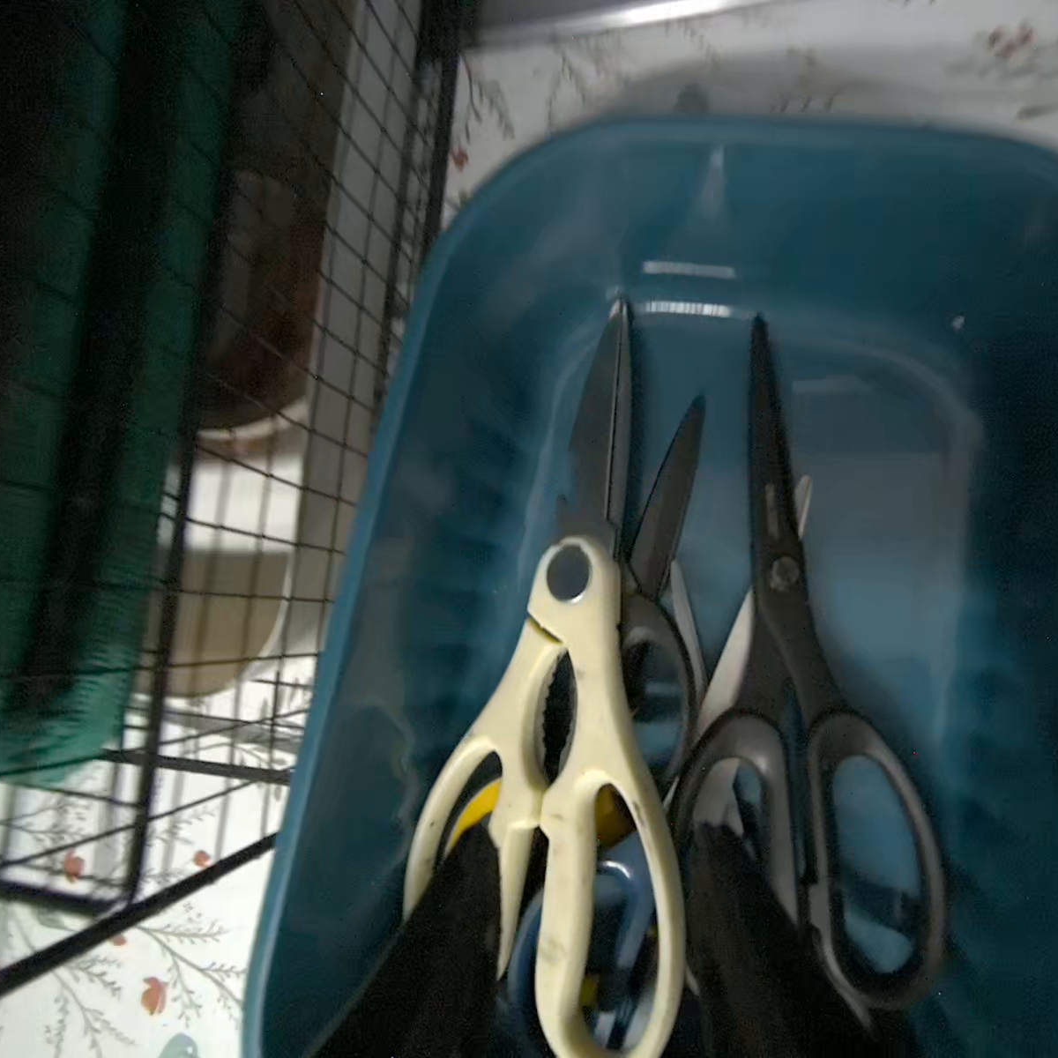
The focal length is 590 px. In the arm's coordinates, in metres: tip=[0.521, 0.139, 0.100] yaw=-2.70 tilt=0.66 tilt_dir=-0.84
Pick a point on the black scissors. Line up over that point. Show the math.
Black scissors: at (748, 736)
Spot straight below the gripper: (678, 765)
Error right in the picture: about 0.019 m
Error up in the picture: about 0.008 m
Picture right, in the arm's axes = (cos(yaw), sin(yaw)) = (cos(-2.70), sin(-2.70)) = (-0.904, -0.427)
Picture up, in the arm's axes = (-sin(yaw), cos(yaw)) = (0.427, -0.904)
Move = error right * picture right + error up * picture up = 0.019 * (-0.904, -0.427) + 0.008 * (0.427, -0.904) = (-0.014, -0.015) m
Goal = tip + move = (0.521, 0.139) + (-0.014, -0.015) = (0.507, 0.124) m
Length of the move = sqrt((-0.014)^2 + (-0.015)^2) = 0.021 m
Lined up before moving (within 0.02 m)? 0.021 >= 0.02, so no
